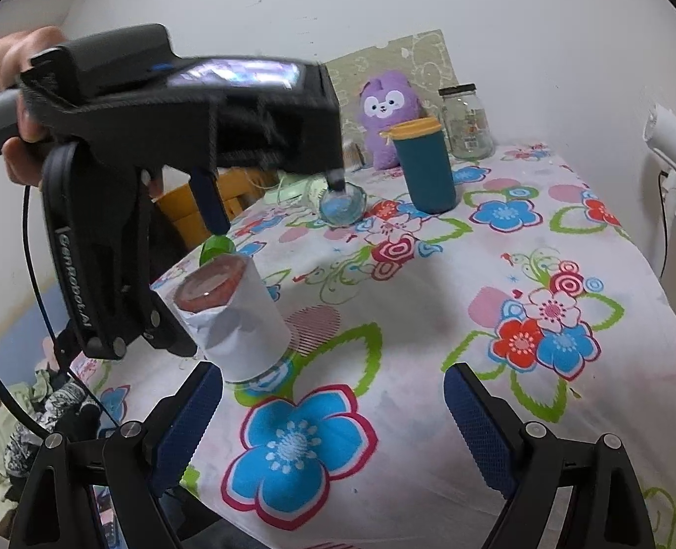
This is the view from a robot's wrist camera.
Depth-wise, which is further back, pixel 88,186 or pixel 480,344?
Pixel 480,344.
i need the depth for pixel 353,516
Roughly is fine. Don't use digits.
Ten centimetres.
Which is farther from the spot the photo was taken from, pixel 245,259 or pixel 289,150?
Pixel 245,259.
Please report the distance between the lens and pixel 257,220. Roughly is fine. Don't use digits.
Sixty centimetres.
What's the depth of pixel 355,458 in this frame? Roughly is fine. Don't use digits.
Thirteen centimetres.
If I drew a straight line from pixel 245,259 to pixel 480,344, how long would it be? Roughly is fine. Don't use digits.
Sixteen centimetres.
